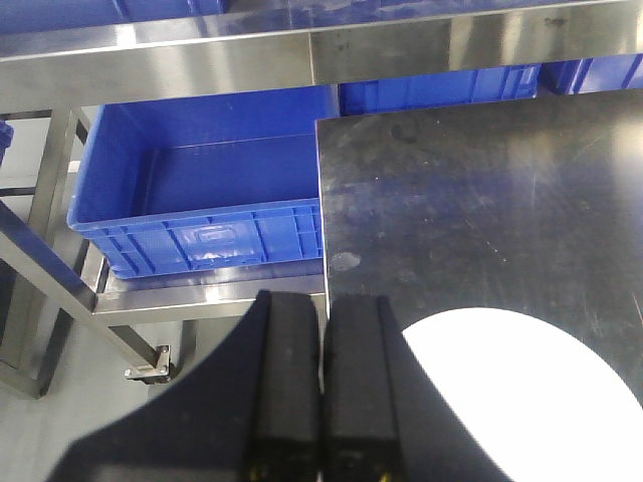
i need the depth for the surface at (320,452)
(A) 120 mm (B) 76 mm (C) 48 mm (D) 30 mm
(B)
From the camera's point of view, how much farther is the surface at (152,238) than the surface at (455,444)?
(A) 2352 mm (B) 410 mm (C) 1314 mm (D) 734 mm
(D)
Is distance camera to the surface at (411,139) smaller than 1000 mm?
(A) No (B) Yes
(B)
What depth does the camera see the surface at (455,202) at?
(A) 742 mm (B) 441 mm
(B)
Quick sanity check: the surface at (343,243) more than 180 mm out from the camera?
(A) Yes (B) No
(A)
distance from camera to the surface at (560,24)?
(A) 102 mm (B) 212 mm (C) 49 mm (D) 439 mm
(D)
